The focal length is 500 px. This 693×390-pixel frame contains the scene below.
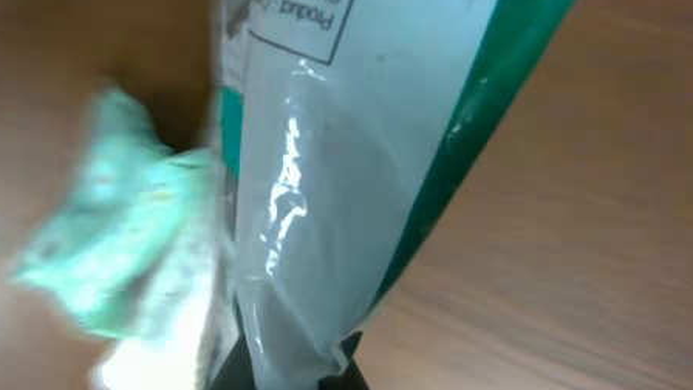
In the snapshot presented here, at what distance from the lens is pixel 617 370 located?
27.1 centimetres

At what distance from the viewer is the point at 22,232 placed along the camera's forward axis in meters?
0.28

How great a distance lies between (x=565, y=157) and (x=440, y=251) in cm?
7.8

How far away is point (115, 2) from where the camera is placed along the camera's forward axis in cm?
26.5

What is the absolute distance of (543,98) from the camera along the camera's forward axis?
0.26 meters

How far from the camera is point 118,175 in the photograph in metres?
0.23

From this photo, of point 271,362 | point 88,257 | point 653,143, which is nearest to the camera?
point 271,362

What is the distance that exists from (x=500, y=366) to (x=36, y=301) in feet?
0.86

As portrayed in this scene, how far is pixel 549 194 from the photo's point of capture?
26.5 cm

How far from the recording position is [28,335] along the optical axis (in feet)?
0.93

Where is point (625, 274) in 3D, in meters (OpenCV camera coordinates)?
(0.137, 0.039, 0.267)

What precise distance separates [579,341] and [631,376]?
0.03 meters

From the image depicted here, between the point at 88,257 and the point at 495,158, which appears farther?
the point at 495,158

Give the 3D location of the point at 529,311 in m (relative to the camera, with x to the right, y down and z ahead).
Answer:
(0.092, 0.059, 0.270)

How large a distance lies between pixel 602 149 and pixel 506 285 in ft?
0.27

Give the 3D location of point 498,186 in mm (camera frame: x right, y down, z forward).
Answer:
(76, -5, 266)

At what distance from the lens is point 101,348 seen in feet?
0.92

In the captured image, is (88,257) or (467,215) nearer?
(88,257)

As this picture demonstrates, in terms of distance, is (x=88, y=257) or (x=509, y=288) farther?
(x=509, y=288)

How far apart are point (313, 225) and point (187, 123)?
0.701 ft

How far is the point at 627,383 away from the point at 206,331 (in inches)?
8.28

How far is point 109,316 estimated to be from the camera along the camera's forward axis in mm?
248

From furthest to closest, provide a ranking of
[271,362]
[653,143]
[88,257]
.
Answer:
1. [653,143]
2. [88,257]
3. [271,362]
